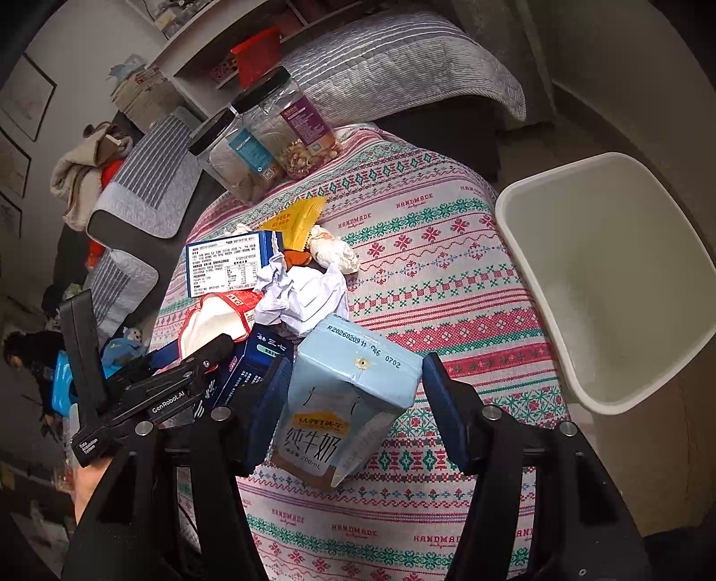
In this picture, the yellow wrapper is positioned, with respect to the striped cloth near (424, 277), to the left.
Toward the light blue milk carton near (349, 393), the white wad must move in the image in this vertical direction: down.
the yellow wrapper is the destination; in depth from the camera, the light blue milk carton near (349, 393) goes farther
